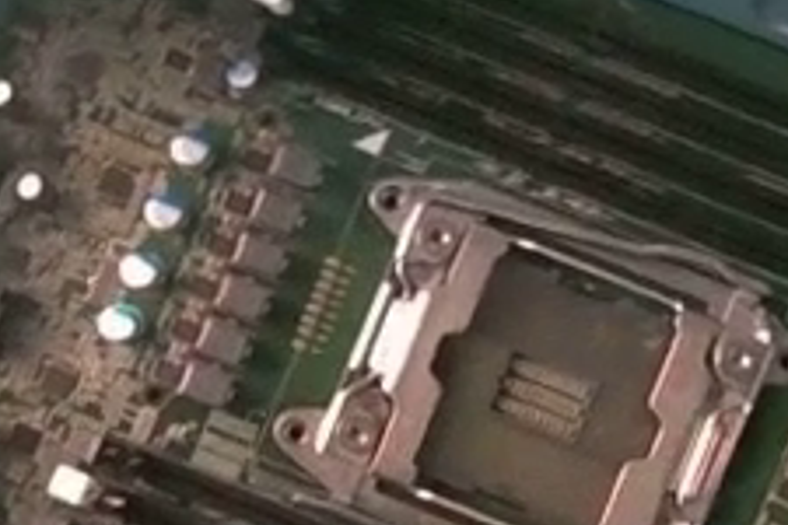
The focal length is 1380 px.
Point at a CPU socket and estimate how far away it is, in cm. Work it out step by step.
Pixel: (555, 379)
Edge pixels: (369, 321), (729, 460)
Apparent size = √((729 - 369)² + (460 - 321)²) = 386 px
True size ≈ 8.3 cm
Depth = focal length × true size / apparent size = 1380 × 8.3 / 386 = 29.7 cm
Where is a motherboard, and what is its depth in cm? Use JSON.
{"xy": [478, 407], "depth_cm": 30.4}
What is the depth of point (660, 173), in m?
0.304
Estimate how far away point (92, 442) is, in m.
0.291
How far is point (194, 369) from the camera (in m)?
0.303
